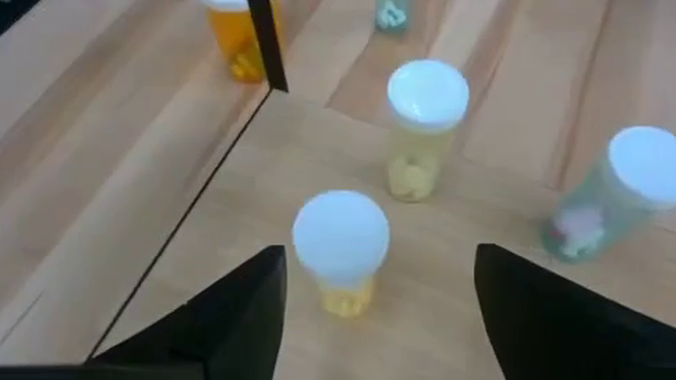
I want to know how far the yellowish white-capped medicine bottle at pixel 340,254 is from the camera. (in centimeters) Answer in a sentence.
From where the picture was taken, the yellowish white-capped medicine bottle at pixel 340,254 is about 12.1 cm away.
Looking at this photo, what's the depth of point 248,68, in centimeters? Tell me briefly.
The depth of point 248,68 is 28.3 cm.
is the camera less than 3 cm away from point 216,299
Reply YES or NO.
NO
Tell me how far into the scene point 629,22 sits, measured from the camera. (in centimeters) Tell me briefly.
Point 629,22 appears at a camera distance of 30.5 cm.
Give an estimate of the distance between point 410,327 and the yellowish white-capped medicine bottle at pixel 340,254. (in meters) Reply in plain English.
Straight-line distance, point 410,327 to the yellowish white-capped medicine bottle at pixel 340,254: 0.068 m.
